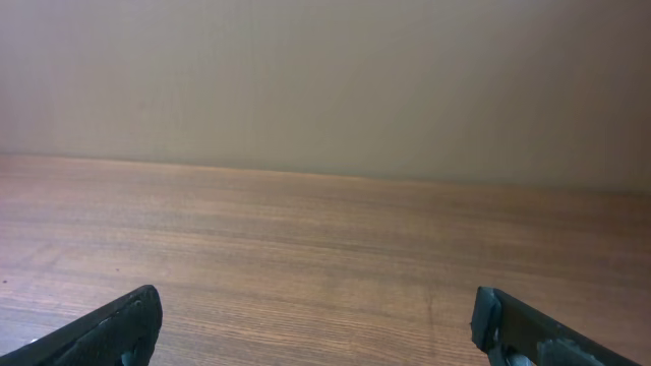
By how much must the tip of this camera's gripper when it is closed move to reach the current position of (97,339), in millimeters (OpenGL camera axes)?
(-46, 2, 27)

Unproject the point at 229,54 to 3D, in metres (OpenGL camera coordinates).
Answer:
(-0.164, 0.227, -0.582)

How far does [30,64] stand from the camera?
643 millimetres

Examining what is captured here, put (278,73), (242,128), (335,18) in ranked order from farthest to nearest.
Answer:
(242,128) → (278,73) → (335,18)

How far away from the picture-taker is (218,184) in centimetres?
59.5

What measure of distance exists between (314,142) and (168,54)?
1.021 feet

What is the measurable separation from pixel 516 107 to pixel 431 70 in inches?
6.11

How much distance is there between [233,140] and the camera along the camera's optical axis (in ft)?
2.134

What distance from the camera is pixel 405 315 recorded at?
0.326m

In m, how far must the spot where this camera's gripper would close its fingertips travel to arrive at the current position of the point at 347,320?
0.248

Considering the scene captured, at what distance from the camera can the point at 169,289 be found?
1.168 feet

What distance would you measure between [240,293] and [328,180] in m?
0.303

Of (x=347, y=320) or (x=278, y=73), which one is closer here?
(x=347, y=320)

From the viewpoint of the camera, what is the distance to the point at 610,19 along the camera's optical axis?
478 mm

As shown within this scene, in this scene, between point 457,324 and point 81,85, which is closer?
point 457,324

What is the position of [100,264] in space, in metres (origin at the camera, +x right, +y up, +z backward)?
(-0.266, -0.099, -0.392)

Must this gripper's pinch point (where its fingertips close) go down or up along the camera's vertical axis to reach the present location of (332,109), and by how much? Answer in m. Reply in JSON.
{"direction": "up", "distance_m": 0.167}

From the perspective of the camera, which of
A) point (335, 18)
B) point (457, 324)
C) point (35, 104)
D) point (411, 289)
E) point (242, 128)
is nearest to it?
point (457, 324)

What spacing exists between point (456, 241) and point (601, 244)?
193 mm

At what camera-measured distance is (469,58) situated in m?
0.529

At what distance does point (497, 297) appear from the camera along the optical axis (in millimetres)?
85

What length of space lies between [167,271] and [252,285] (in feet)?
0.346

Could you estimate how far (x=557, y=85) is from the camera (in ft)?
1.723

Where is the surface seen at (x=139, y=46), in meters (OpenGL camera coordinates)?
(-0.333, 0.249, -0.598)

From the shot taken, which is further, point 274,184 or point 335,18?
point 274,184

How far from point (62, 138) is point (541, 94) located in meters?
0.935

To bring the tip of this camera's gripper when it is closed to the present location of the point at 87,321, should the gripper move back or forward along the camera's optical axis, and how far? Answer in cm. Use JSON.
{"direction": "back", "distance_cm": 2.6}
